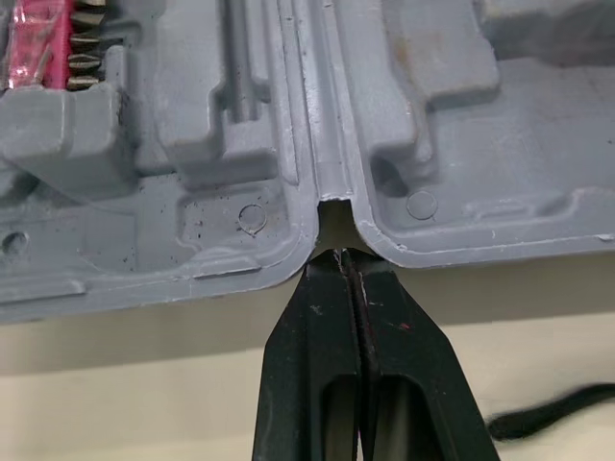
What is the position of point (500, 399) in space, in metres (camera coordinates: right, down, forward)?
(0.048, 0.042, 0.094)

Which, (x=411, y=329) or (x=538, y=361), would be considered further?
(x=538, y=361)

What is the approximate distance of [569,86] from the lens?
4.26 inches

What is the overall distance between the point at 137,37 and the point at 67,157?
47 millimetres

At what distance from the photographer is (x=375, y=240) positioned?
0.085 metres

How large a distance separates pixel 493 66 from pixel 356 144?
0.051 meters

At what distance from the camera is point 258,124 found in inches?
4.05

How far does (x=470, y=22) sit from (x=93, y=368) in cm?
14.7

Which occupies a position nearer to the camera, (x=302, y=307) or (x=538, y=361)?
(x=302, y=307)

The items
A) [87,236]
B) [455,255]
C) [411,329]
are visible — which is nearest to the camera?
[411,329]

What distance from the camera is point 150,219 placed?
0.109 metres

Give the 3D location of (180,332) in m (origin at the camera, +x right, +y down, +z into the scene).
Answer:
(-0.036, 0.028, 0.104)

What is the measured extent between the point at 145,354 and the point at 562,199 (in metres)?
0.120

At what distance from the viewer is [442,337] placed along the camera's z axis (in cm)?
6.3

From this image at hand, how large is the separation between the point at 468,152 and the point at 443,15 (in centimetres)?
4.1

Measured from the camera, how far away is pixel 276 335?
6.5cm

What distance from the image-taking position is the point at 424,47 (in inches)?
4.30

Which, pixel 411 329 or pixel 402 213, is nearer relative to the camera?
pixel 411 329

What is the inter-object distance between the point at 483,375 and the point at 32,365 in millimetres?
123

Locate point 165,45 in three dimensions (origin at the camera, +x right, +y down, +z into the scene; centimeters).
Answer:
(-4.0, -5.2, 10.4)

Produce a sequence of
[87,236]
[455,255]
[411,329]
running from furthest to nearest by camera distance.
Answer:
[87,236], [455,255], [411,329]

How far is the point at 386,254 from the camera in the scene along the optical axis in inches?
3.28

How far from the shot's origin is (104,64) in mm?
112
